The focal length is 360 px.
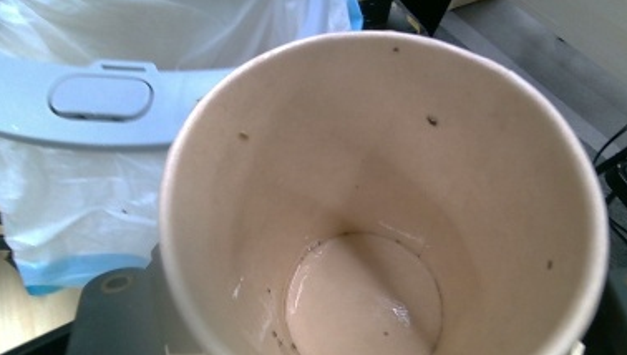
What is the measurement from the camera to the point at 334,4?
231 mm

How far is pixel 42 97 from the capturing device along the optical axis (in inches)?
5.96

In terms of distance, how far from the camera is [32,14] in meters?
0.22

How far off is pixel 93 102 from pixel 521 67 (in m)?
1.82

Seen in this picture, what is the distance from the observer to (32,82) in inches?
6.06

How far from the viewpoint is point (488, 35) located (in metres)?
1.70

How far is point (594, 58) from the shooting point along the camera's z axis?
1.27m

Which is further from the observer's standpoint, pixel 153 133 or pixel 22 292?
pixel 22 292

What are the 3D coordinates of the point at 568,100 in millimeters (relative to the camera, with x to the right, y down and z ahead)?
(1063, -322, 1477)

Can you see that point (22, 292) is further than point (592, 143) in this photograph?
No

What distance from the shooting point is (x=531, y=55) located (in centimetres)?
163.3

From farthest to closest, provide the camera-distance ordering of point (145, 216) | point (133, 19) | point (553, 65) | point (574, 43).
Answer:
point (553, 65)
point (574, 43)
point (133, 19)
point (145, 216)

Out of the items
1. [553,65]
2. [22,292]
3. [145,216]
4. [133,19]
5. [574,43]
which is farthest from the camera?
[553,65]

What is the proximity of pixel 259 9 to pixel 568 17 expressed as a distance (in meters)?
1.47

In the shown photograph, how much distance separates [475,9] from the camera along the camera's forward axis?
1803mm

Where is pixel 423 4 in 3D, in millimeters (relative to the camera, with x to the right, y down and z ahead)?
(414, -650, 1351)

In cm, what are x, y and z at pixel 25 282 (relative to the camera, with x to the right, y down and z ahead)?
(-16.1, 5.9, 20.2)

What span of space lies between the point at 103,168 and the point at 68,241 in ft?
0.18

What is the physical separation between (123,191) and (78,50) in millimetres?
152

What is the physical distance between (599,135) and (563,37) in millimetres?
406

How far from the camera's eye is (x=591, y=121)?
1413 millimetres

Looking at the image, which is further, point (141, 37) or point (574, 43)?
point (574, 43)

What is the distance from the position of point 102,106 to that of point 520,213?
156mm
